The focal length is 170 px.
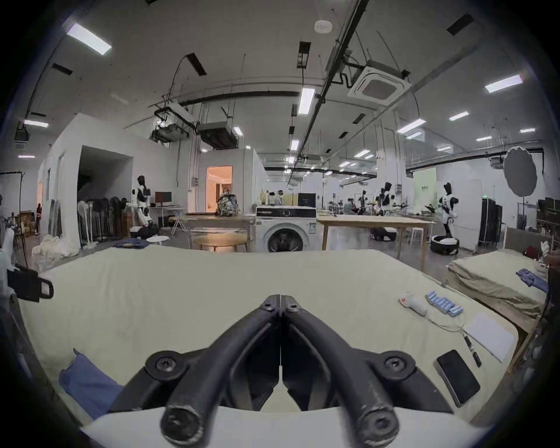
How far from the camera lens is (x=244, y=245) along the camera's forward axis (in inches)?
74.98

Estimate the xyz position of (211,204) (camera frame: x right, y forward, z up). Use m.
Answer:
(-2.994, 6.776, 0.833)

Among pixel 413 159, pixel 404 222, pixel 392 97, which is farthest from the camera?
pixel 413 159

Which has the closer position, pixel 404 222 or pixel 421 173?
pixel 404 222

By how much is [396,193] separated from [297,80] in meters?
5.433

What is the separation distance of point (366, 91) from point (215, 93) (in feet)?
14.333

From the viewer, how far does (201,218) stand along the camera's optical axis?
1.672 m

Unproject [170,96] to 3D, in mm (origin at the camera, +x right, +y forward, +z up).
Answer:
(-3521, 3470, 4094)

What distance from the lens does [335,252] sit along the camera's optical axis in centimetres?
106.8

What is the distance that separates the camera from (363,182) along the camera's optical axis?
23.866 ft

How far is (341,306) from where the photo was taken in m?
0.479

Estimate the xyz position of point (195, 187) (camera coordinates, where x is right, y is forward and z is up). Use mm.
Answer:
(-3453, 6126, 1477)

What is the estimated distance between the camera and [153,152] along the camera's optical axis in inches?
168.14

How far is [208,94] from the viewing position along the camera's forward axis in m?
3.943

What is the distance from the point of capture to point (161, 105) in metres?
3.538

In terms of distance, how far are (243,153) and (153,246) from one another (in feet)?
19.893

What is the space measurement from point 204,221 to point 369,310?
1.693 metres

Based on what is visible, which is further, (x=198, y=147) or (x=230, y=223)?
(x=198, y=147)

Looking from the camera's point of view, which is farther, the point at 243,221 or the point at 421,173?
the point at 421,173

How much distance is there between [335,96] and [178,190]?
7.120 m

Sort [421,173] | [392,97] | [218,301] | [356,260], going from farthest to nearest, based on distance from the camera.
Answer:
1. [421,173]
2. [392,97]
3. [356,260]
4. [218,301]

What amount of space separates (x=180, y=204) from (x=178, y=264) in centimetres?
593.6

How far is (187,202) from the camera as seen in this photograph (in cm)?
567.7
